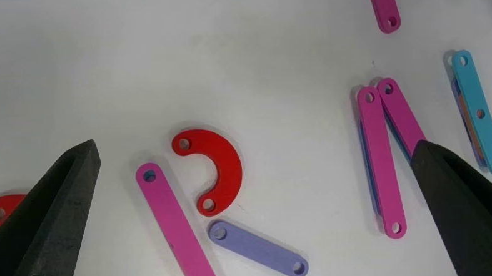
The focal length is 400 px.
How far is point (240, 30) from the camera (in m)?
0.325
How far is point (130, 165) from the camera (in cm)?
30.3
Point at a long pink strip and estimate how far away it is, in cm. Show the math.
Location: (369, 97)
Edges: (365, 87), (395, 237)
Apparent span = √((395 - 365)² + (237 - 87)²) = 153 px
Physical span ≈ 12.9 cm
Distance = focal length × physical span / apparent span = 400 × 12.9 / 153 = 33.7 cm
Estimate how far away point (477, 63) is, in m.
0.373
